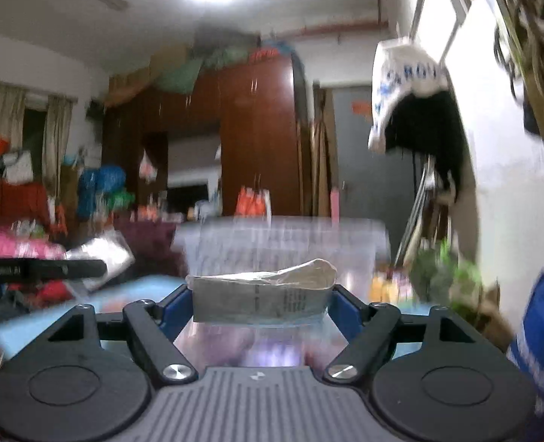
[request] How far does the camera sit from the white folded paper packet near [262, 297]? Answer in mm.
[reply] 121 mm from the camera.
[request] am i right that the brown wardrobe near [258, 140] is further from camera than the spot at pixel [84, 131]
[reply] no
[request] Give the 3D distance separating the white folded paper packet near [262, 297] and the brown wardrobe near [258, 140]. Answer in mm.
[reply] My estimate is 2597 mm.
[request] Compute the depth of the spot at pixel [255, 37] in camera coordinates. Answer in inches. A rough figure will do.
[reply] 108 in from the camera.
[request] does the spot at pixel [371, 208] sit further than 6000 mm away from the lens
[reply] no
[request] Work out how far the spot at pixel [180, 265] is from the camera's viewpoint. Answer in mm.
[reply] Approximately 1138 mm.
